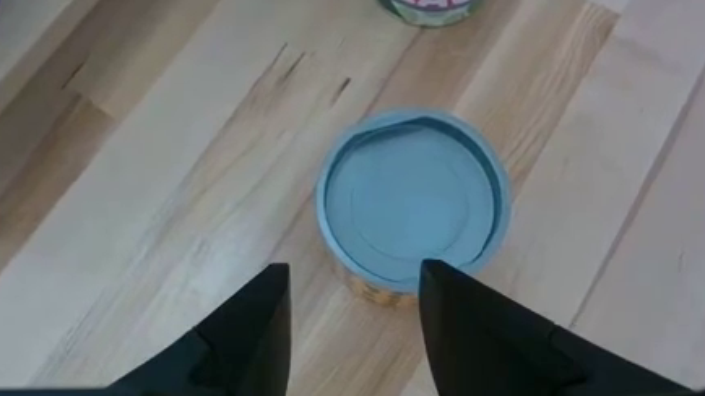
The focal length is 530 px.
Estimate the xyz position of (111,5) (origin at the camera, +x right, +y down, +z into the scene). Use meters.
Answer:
(-0.129, -0.103, 0.269)

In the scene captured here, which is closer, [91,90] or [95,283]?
[95,283]

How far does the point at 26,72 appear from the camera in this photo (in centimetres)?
21.3

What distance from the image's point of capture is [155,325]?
0.727ft

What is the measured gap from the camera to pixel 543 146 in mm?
248

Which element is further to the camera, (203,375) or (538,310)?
(538,310)

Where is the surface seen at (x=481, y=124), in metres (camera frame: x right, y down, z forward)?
(0.059, -0.035, 0.251)

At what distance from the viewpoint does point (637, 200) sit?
242mm

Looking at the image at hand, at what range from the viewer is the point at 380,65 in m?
0.260

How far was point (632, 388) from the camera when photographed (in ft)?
0.199

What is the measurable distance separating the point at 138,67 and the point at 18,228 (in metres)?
0.097

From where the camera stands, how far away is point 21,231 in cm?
23.2

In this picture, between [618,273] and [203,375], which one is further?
[618,273]

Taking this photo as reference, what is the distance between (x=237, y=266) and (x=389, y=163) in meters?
0.086

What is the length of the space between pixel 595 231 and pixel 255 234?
0.486ft

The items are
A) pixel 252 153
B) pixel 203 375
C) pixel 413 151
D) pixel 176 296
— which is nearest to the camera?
pixel 203 375

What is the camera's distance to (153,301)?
22.5 cm

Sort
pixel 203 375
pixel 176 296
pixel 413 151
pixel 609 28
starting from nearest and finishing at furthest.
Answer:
1. pixel 203 375
2. pixel 413 151
3. pixel 176 296
4. pixel 609 28

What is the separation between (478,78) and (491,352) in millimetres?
204

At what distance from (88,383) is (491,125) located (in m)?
0.213

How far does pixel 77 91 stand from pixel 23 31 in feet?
0.152

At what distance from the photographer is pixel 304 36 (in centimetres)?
26.4

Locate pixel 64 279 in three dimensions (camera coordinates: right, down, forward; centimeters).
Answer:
(-13.0, 3.7, 22.6)
